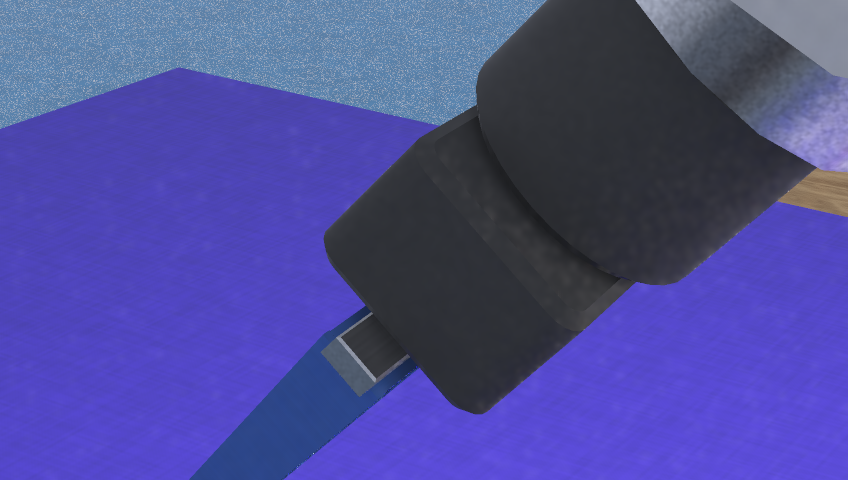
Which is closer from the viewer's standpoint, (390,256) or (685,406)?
(390,256)

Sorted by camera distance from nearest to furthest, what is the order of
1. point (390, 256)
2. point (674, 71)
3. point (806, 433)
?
point (674, 71) → point (390, 256) → point (806, 433)

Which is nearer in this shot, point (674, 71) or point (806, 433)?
point (674, 71)

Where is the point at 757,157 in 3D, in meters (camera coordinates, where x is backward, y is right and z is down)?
(-0.351, 0.061, -0.015)

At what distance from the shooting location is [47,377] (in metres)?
1.122

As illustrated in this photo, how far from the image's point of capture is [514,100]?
367 millimetres

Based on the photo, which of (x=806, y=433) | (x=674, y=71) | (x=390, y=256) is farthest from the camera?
(x=806, y=433)

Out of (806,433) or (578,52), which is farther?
(806,433)

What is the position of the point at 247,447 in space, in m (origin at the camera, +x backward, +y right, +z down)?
(-0.399, -0.037, 0.043)

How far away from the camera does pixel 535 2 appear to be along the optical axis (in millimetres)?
5355

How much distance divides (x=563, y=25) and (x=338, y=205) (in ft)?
3.438

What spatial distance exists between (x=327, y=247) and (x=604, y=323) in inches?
33.71

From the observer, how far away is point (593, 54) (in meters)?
0.354

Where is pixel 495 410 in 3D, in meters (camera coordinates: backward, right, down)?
(-1.100, 0.041, 0.097)

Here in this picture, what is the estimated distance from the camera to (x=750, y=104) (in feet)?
1.100

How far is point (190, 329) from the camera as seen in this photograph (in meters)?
1.192

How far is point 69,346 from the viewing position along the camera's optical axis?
45.79 inches

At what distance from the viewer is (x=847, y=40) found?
30.8 cm

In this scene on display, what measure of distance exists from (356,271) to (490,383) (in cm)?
3.4

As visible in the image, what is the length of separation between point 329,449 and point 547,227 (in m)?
0.696

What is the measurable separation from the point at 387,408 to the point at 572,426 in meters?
0.106

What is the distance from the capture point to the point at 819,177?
6.970 feet

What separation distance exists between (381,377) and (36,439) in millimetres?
716
